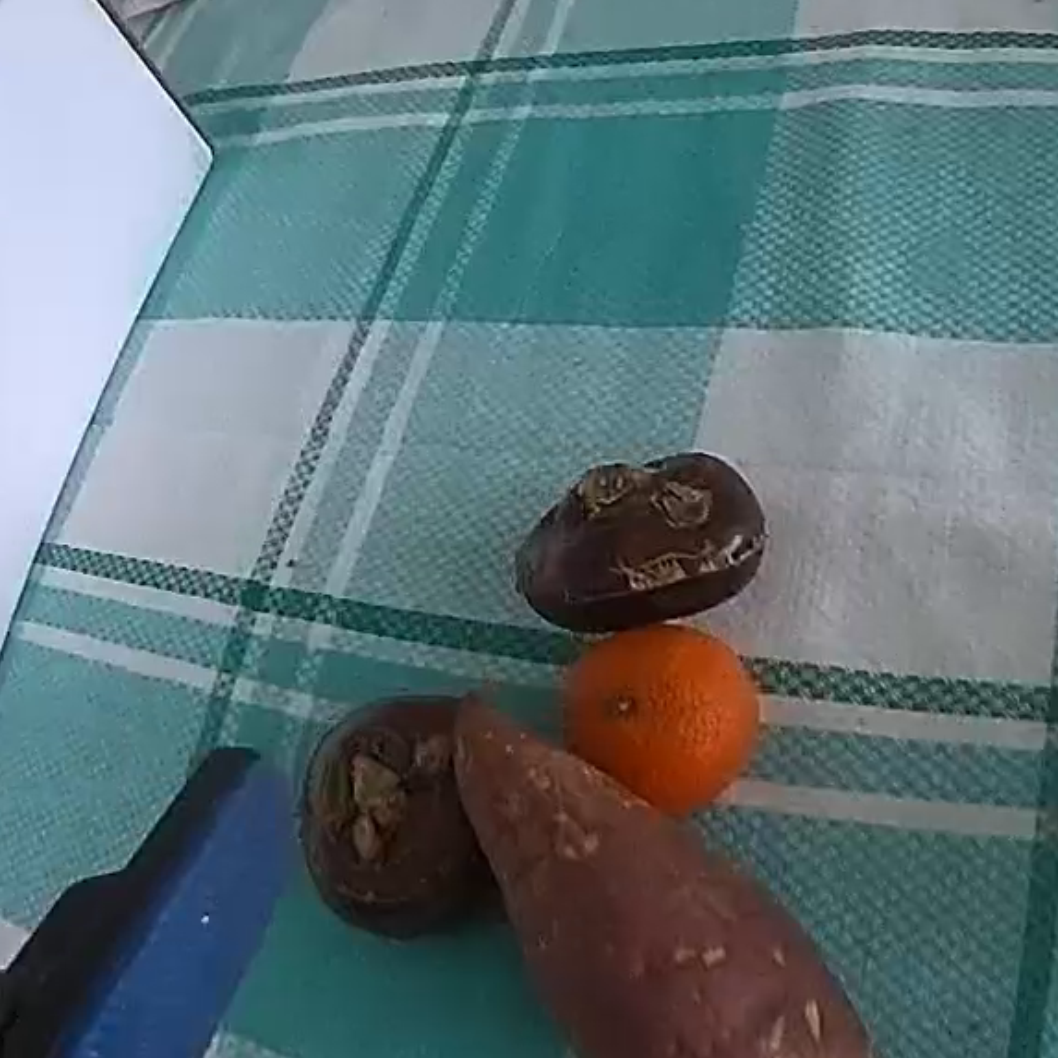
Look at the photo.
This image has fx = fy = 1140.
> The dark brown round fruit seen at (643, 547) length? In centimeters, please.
5 cm
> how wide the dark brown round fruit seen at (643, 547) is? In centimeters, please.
3 cm
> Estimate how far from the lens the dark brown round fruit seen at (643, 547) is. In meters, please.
0.20 m
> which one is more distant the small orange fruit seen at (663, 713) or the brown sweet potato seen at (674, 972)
the small orange fruit
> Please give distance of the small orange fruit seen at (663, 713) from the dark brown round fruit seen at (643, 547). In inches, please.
1 in
